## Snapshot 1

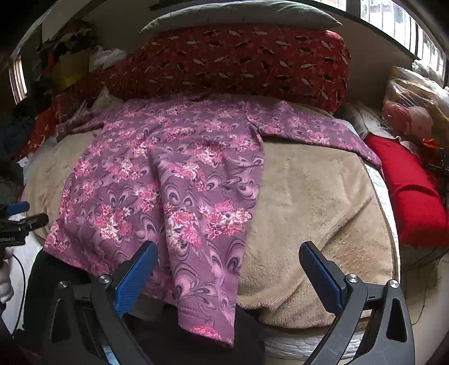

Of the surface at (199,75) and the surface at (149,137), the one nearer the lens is the surface at (149,137).
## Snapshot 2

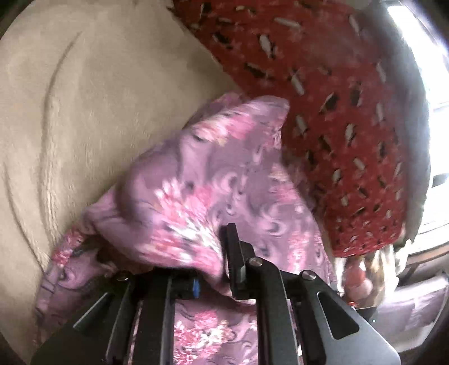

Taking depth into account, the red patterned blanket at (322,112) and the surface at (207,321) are 34.7 cm apart.
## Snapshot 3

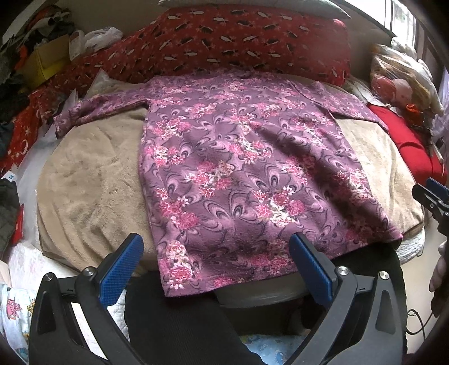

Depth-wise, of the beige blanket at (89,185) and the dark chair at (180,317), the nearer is the dark chair.
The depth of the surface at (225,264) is 20.1 cm.
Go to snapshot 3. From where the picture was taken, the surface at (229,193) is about 22.4 cm away.
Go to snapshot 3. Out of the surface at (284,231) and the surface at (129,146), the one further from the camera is the surface at (129,146).
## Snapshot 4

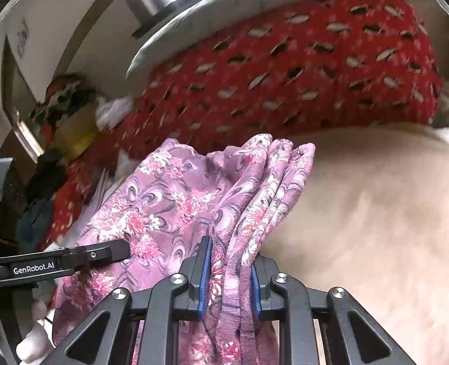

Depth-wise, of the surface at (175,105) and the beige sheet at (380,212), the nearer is the beige sheet at (380,212).
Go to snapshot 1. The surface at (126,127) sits 37.4 cm from the camera.
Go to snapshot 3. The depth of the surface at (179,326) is 13.2 cm.
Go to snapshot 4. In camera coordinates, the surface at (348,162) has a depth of 26.2 cm.
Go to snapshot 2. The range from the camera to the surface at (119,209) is 7.9 cm.
